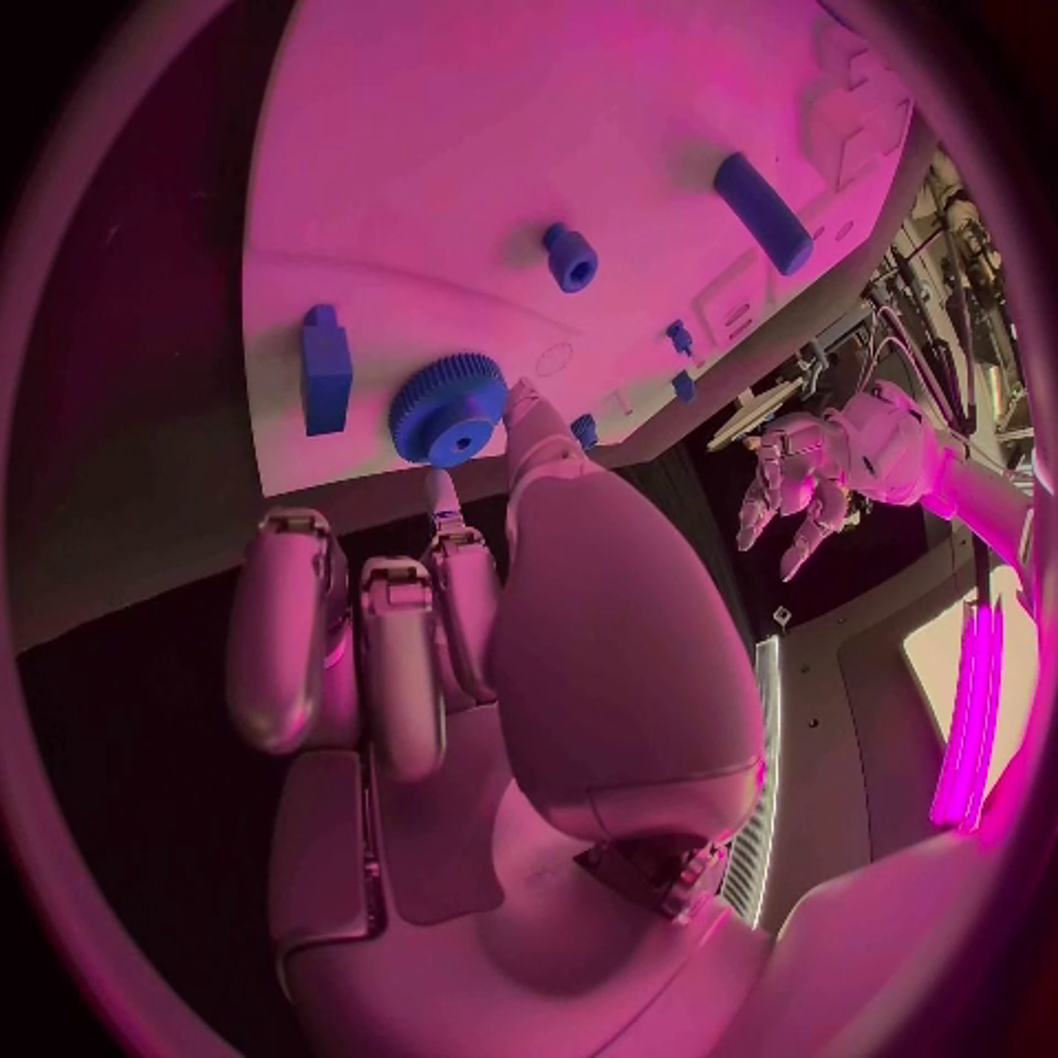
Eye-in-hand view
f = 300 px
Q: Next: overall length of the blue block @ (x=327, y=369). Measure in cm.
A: Somewhere around 3.0cm.
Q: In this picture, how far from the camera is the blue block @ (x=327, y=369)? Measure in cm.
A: Depth: 6.0cm.
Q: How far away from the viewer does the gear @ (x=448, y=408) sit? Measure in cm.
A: It's roughly 11.9cm from the lens.
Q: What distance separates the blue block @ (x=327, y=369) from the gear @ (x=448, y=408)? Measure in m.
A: 0.063m
